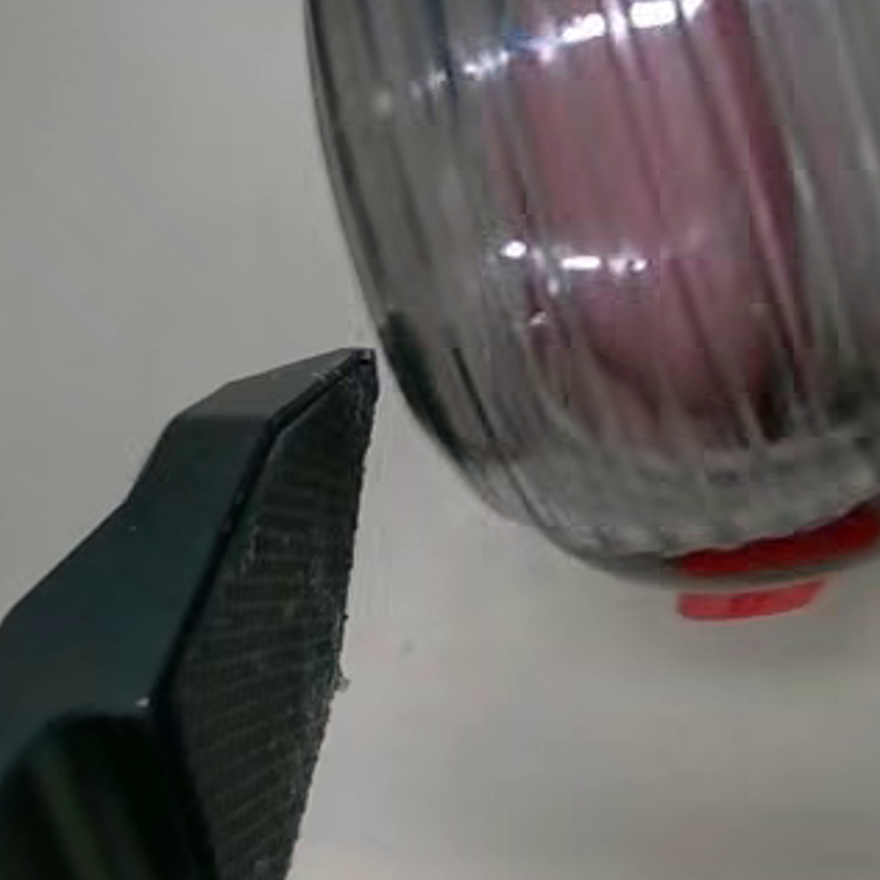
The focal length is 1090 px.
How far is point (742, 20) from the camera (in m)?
0.084
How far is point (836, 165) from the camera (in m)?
0.084
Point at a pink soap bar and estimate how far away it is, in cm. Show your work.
Location: (655, 162)
Endpoints: (519, 179), (776, 126)
Span in the image = √((776 - 519)² + (179 - 126)²) = 262 px
Physical span ≈ 2.0 cm
Distance = focal length × physical span / span in the image = 1090 × 2.0 / 262 = 8.3 cm
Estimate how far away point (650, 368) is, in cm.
8.6
